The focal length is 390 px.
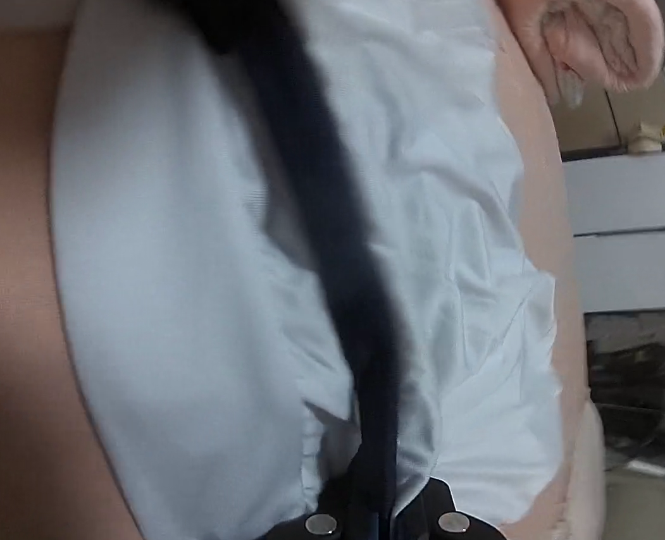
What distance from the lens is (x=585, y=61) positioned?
2.768ft

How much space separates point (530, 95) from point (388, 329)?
2.688ft

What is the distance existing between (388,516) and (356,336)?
48mm

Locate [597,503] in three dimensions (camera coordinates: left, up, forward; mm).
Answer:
(-635, -537, 665)

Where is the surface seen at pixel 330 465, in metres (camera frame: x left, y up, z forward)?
(0.001, -0.051, 0.096)

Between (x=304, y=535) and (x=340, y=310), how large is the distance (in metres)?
0.06

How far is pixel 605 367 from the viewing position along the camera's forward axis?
1.78m

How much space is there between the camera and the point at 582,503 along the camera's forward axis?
1.767ft

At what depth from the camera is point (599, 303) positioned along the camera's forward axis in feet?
5.75

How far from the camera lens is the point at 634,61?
846mm

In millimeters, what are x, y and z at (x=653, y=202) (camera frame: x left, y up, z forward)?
(-1590, 443, 1505)

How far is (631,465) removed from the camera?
43.25 inches

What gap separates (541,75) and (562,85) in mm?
123

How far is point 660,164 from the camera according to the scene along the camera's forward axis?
145.6 centimetres

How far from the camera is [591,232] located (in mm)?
1740

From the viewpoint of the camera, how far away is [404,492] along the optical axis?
3.39 inches
